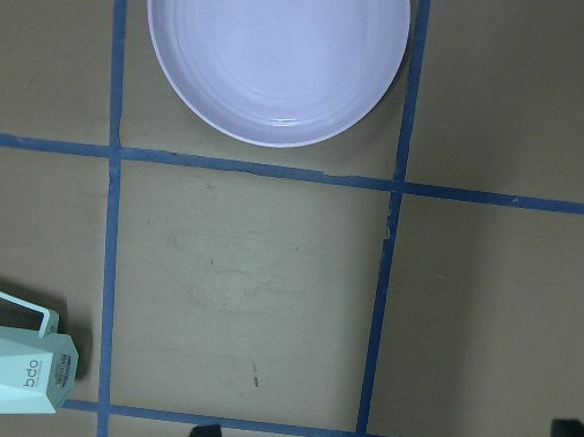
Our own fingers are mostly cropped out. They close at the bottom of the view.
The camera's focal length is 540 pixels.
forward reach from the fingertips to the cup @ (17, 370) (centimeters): 26.0
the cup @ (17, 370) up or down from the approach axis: down
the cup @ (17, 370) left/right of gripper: left
